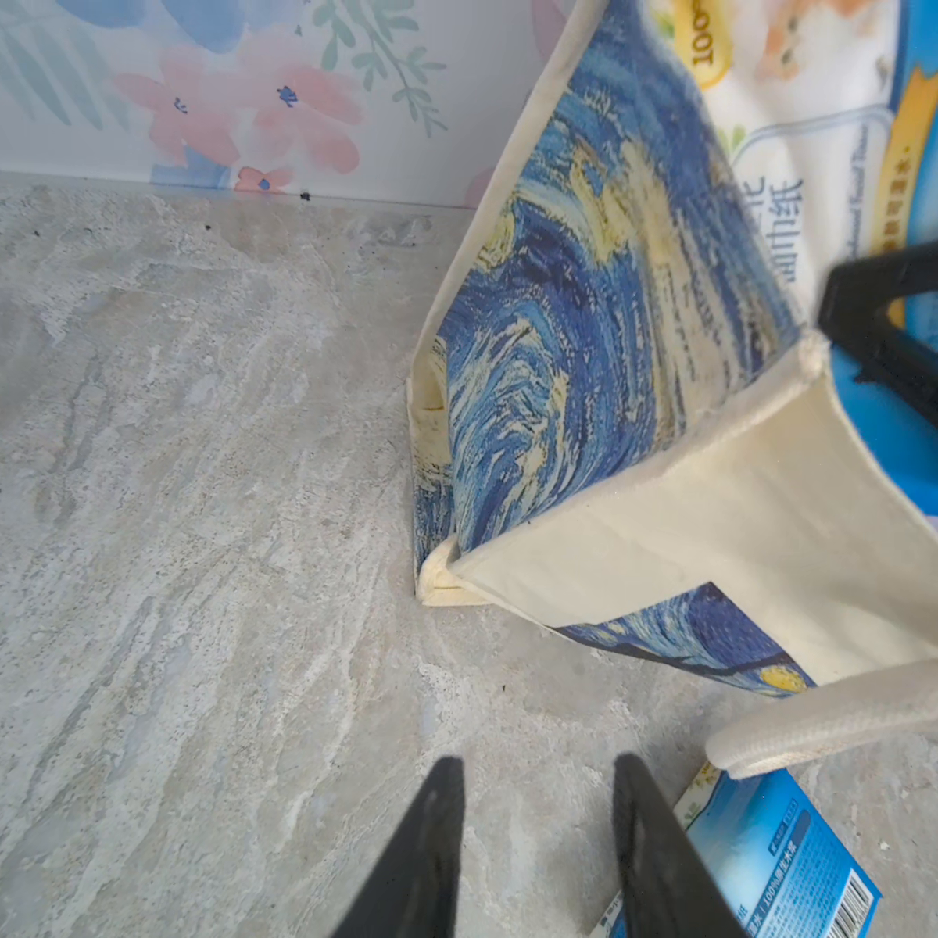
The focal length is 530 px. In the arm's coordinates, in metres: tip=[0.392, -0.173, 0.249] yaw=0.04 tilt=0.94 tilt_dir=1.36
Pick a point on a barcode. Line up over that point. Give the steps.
Barcode: at (857, 900)
Spot straight below the gripper: (407, 748)
Gap right in the image ~ 0.238 m
Gap up in the image ~ -0.071 m
Image right, in the arm's axes = (cos(yaw), sin(yaw)) = (cos(0.04), sin(0.04)) = (0.999, 0.040)
Image up, in the arm's axes = (-sin(yaw), cos(yaw)) = (-0.040, 0.999)
Move = gap right * image right + gap up * image up = 0.238 * (0.999, 0.040) + (-0.071) * (-0.040, 0.999) = (0.241, -0.061) m
Goal = tip + move = (0.392, -0.173) + (0.241, -0.061) = (0.633, -0.234) m
Distance to move = sqrt(0.241**2 + (-0.061)**2) = 0.249 m
Lined up to begin with (within 0.02 m)? 0.249 >= 0.02, so no
